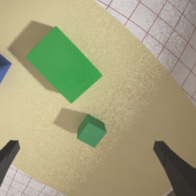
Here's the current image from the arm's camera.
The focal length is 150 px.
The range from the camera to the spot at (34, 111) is 23.2 cm.
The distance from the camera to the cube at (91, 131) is 21.6 cm.
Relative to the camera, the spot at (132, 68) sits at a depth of 22.5 cm.
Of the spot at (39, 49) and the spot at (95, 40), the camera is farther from the spot at (95, 40).
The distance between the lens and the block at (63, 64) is 18.5 cm.
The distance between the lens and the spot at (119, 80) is 23.0 cm.
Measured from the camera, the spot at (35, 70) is 21.3 cm away.
